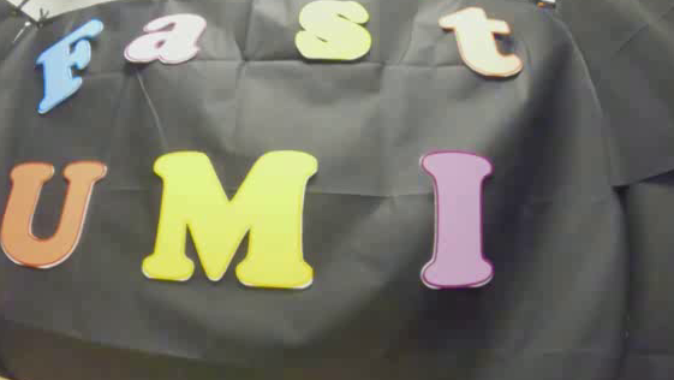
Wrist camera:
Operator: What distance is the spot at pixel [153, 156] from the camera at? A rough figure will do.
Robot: Its depth is about 79 cm.
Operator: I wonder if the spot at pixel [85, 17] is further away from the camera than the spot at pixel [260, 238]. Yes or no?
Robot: Yes.
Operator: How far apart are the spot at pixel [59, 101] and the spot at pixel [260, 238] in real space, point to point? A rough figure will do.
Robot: Looks like 77 cm.
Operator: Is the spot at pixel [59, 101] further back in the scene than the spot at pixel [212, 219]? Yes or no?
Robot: Yes.
